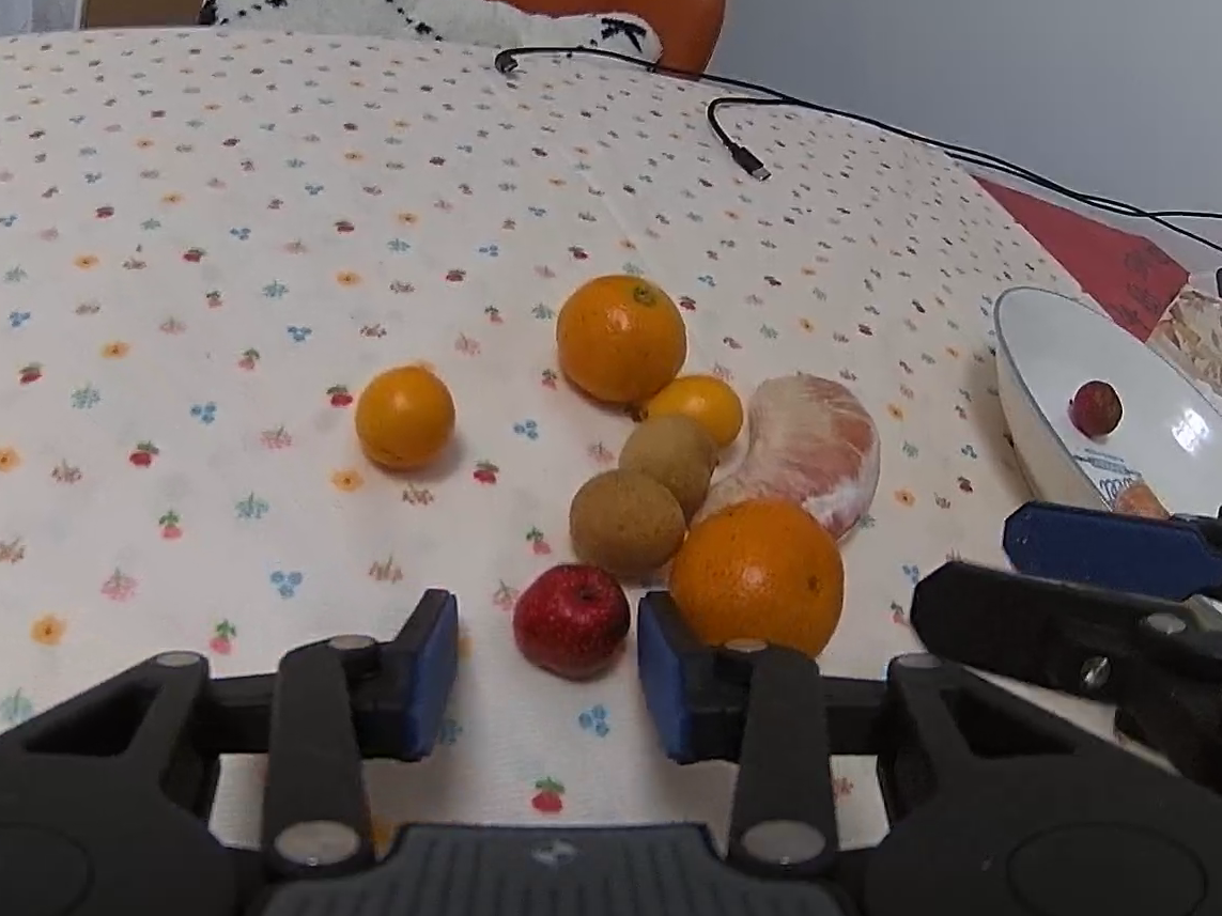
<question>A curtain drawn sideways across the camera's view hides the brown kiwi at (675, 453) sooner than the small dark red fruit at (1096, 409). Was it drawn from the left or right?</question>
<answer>left</answer>
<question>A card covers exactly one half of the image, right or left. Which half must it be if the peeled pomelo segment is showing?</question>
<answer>left</answer>
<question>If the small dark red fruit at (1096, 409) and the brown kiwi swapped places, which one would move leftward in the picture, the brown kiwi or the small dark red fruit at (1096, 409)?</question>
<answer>the small dark red fruit</answer>
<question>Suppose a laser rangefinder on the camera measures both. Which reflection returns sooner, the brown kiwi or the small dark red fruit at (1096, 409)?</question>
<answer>the brown kiwi</answer>
